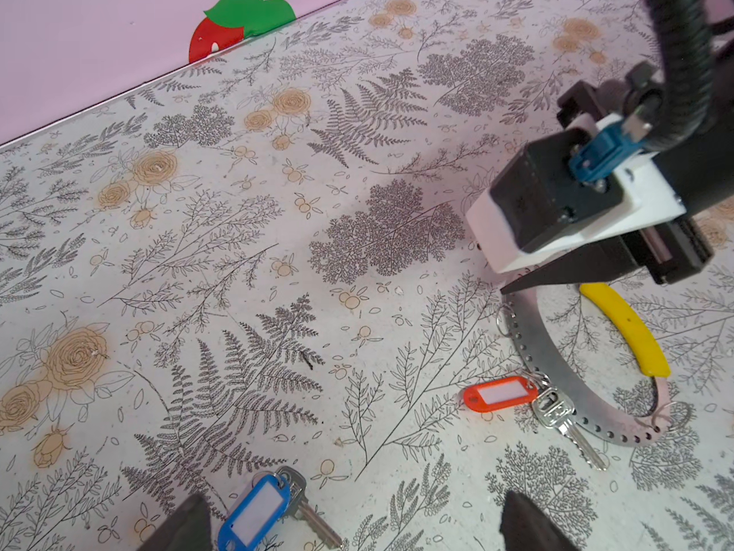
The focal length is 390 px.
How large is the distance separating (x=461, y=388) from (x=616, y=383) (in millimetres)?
108

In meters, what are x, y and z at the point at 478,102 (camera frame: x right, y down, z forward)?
(0.116, -0.168, 0.414)

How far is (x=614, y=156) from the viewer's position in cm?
12.5

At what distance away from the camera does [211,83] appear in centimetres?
41.9

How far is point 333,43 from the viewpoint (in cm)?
46.3

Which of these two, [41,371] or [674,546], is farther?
[41,371]

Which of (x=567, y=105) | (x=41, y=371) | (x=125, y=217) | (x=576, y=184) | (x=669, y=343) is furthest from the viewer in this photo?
(x=125, y=217)

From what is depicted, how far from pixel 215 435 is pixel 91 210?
22.1 cm

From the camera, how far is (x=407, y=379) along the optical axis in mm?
262

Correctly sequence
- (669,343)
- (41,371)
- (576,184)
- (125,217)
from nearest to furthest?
(576,184) → (41,371) → (669,343) → (125,217)

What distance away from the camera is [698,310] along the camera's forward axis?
0.295 metres

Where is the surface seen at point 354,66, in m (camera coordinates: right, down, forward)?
(-0.015, -0.217, 0.440)

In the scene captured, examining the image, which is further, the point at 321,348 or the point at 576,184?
the point at 321,348

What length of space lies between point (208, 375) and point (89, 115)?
0.305 metres

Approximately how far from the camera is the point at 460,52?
0.458 m

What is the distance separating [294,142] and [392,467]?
0.933 feet

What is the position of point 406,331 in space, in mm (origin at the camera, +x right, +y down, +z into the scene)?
(28, 39, 279)

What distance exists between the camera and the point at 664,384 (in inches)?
10.36

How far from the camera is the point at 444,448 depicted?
0.240m

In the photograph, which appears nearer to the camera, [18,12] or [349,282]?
[349,282]

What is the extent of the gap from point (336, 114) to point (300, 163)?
0.073 meters

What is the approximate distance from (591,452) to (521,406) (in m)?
0.047

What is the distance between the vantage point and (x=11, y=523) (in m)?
0.212
